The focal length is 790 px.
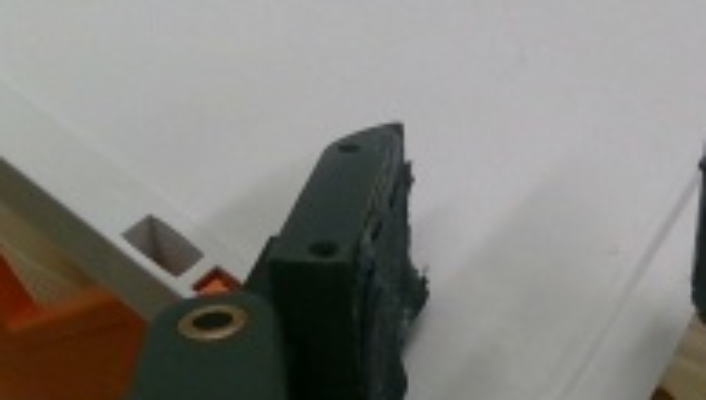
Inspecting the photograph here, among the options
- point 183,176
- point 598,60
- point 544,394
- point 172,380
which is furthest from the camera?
point 598,60

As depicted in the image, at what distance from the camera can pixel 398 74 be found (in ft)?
0.455

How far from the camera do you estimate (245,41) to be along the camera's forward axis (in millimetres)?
140

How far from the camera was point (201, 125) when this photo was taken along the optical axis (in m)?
0.127

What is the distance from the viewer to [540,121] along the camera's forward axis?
0.440ft

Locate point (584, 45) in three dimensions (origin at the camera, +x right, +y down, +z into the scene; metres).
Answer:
(0.045, -0.030, 0.149)

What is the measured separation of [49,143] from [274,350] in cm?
6.3

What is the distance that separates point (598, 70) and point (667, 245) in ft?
0.143

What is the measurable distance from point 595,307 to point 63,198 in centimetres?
7.3

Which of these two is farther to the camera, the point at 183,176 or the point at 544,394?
the point at 183,176

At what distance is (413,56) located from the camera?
142 mm

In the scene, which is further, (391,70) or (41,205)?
(391,70)

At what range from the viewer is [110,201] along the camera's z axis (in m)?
0.110

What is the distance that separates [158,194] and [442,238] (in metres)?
0.041

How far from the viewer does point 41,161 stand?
0.373ft

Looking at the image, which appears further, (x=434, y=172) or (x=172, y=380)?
(x=434, y=172)

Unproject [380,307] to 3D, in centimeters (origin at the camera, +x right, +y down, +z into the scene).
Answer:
(0.3, 1.1, 8.3)

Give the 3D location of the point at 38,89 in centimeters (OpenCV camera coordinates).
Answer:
(-4.7, -1.7, 12.8)

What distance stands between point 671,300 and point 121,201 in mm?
77

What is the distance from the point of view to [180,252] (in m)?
0.109

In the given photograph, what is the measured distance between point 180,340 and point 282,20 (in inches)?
3.44

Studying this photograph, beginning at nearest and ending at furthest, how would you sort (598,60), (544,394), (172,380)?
1. (172,380)
2. (544,394)
3. (598,60)

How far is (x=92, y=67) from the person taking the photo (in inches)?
5.21
